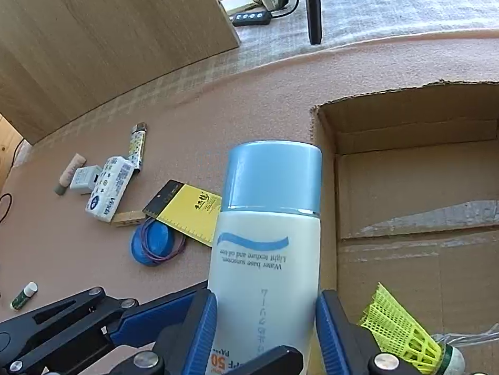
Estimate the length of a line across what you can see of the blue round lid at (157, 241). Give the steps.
True size ≈ 4.6 cm
Endpoints: (144, 265), (167, 225)
Size in pixels = √((167 − 144)² + (265 − 225)²) = 46 px
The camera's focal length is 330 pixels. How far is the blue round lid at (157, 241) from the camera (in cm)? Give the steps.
Depth = focal length × true size ÷ size in pixels = 330 × 4.6 ÷ 46 = 33.0 cm
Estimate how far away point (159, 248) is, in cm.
30.3
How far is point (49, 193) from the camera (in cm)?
47.3
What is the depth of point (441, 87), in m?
0.20
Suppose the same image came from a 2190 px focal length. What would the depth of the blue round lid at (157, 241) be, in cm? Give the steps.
Depth = focal length × true size ÷ size in pixels = 2190 × 4.6 ÷ 46 = 219.0 cm
